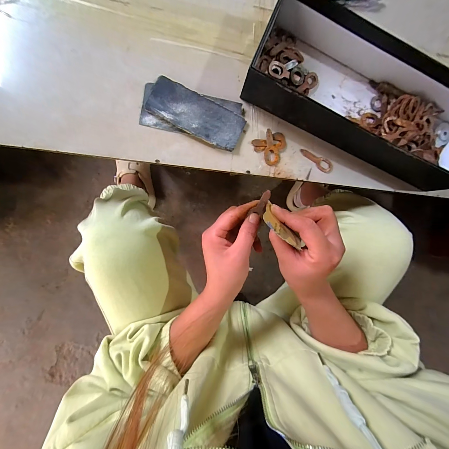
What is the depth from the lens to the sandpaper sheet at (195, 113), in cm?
30.5
